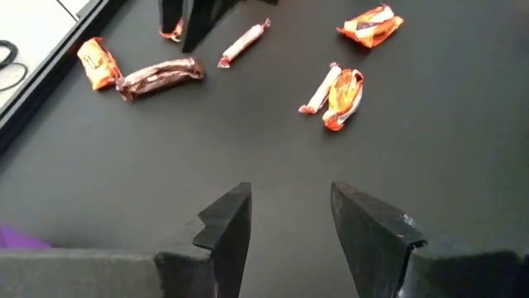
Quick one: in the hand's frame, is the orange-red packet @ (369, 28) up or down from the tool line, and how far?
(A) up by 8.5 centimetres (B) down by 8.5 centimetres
(A)
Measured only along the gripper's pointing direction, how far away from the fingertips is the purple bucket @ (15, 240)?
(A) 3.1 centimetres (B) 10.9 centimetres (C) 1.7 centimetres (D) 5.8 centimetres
(D)
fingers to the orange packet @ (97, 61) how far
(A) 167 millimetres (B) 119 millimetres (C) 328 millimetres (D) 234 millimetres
(C)
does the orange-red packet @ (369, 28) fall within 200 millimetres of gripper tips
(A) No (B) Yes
(A)
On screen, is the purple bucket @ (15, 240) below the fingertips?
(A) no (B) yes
(B)
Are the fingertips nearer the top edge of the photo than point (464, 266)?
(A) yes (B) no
(A)
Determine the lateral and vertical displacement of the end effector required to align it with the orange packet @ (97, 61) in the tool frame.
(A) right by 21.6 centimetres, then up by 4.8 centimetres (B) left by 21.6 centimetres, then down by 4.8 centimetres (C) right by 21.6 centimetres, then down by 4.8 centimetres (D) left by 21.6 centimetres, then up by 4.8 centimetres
(D)
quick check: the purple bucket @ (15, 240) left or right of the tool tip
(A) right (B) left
(B)
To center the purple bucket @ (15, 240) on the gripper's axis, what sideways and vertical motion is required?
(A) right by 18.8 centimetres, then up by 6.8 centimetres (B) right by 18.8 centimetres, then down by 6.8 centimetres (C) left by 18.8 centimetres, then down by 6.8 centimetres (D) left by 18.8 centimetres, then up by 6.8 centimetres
(C)
